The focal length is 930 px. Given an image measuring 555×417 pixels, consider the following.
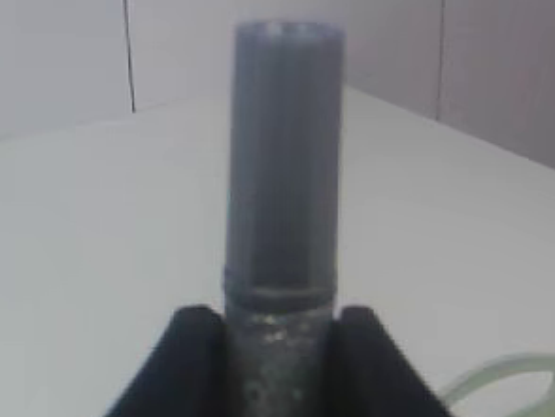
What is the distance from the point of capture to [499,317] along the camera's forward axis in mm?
580

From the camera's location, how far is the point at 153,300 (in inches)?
23.46

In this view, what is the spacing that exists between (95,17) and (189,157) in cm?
16.4

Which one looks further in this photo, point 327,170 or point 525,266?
point 525,266

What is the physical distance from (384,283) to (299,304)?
1.683 feet

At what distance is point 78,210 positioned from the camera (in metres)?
0.715

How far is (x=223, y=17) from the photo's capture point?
0.909 m

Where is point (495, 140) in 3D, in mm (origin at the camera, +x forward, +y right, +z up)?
(1155, 270, 85)

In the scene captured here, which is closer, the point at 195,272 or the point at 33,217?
the point at 195,272

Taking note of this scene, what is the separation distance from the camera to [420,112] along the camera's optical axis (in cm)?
108.2

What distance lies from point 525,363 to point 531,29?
814 millimetres

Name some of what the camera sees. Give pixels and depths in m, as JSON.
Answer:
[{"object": "silver glitter glue tube", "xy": [282, 274], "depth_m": 0.107}]

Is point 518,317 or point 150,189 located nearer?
point 518,317

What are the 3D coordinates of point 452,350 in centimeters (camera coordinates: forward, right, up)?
(54.9, 10.1, -8.1)

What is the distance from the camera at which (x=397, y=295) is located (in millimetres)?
603

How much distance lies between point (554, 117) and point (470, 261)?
0.612m

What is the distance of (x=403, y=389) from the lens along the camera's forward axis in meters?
0.097

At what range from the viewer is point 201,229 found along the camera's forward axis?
686 millimetres
